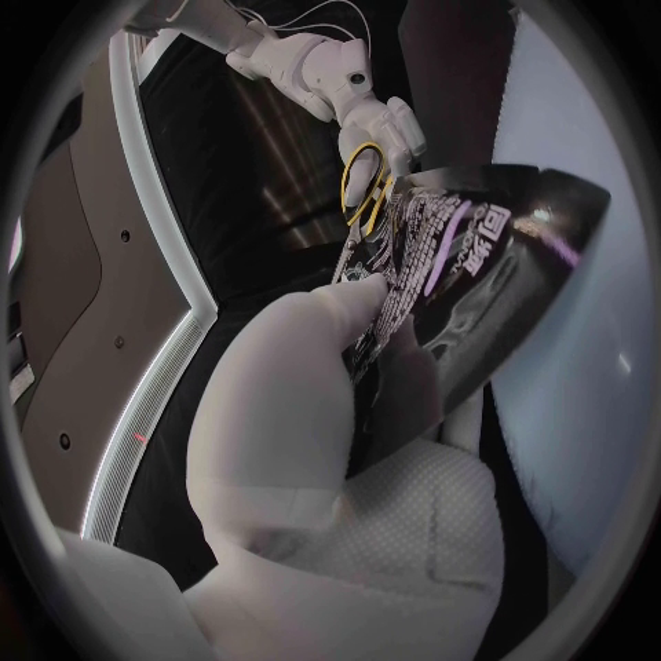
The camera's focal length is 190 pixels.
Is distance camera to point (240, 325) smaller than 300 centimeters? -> Yes
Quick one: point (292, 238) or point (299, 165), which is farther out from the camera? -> Point (292, 238)
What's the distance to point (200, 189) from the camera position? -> Approximately 86.2 centimeters
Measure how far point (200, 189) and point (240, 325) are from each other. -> Approximately 77.3 centimeters
